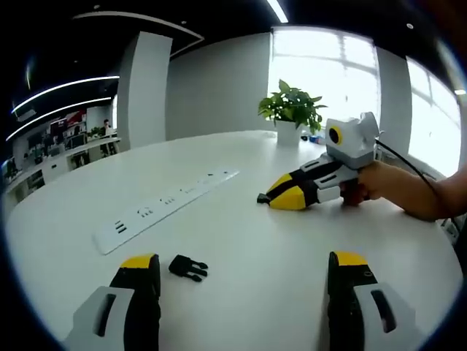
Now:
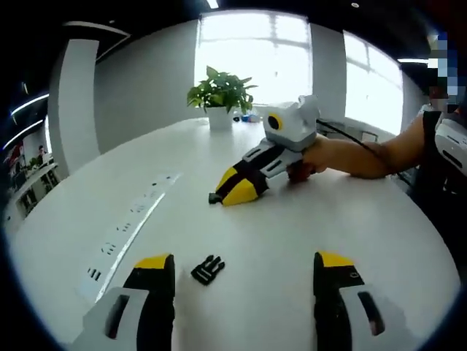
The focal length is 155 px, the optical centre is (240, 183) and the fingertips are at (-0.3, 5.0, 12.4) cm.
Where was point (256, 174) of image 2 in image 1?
[309, 184]
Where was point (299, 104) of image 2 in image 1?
[360, 119]
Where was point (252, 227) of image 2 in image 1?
[294, 234]
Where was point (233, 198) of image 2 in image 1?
[281, 202]
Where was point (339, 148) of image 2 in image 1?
[396, 174]
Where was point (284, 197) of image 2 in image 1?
[333, 215]
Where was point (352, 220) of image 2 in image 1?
[394, 256]
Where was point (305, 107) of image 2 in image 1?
[365, 123]
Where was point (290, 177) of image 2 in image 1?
[343, 196]
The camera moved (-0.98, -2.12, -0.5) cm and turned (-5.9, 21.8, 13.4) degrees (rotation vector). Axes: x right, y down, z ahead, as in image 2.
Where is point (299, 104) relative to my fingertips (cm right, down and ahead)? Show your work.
Match in image 1: (360, 119)
Lens distortion: too large to triangulate
Estimated depth ≈ 18.6 cm
Right of the camera ≈ 8.3 cm
Down from the camera ≈ -11.2 cm
From the fingertips = (right, down, depth) - fingertips = (8.3, -11.2, 18.6) - (-0.3, 5.0, 12.4) = (8.6, -16.2, 6.2) cm
Between the fingers? no
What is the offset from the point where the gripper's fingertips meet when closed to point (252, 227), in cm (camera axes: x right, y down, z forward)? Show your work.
Match in image 1: (294, 234)
Lens distortion: too large to triangulate
Estimated depth ≈ 18.9 cm
Right of the camera = (x - centre x) × depth / focal length = (252 - 240) × 18.9 / 155 = 1.5 cm
Down from the camera = (y - centre y) × depth / focal length = (227 - 183) × 18.9 / 155 = 5.4 cm
From the fingertips = (right, down, depth) - fingertips = (1.5, 5.4, 18.9) - (-0.3, 5.0, 12.4) = (1.8, 0.4, 6.5) cm
Between the fingers? no
